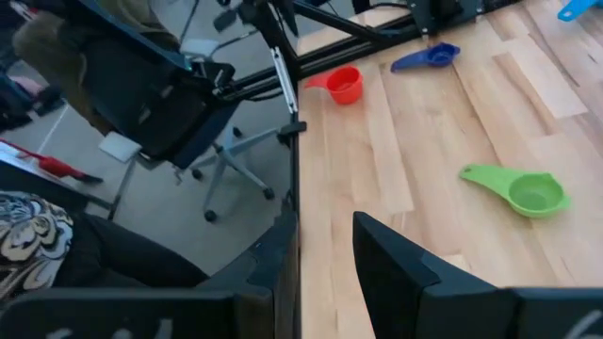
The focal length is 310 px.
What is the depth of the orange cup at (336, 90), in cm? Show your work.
True span ≈ 7.7 cm
Edge pixels: (330, 72), (341, 104)
Apparent span = √((341 - 330)² + (104 - 72)²) = 34 px
Distance from the camera = focal length × true span / apparent span = 310 × 7.7 / 34 = 70.2 cm
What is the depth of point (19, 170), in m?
1.90
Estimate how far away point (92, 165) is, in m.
2.64
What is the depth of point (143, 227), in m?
1.95
